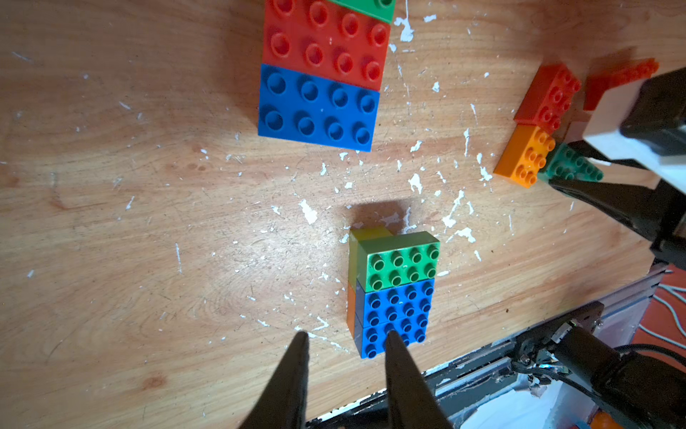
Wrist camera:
is the dark green lego brick @ x=396, y=261 on the left or right of the robot's hand in this shot?
Answer: right
Say the orange brick @ x=522, y=159 slides left. Does it end up farther from the gripper? Reply YES or NO.
Answer: NO
Would the gripper's fingertips be short of the dark green lego brick @ x=396, y=261 after a 4 centimeters push forward? Reply YES or NO.
Answer: YES
To get to the orange brick @ x=522, y=159, what vertical direction in the photo does the dark green lego brick @ x=396, y=261 need to move in?
Answer: up
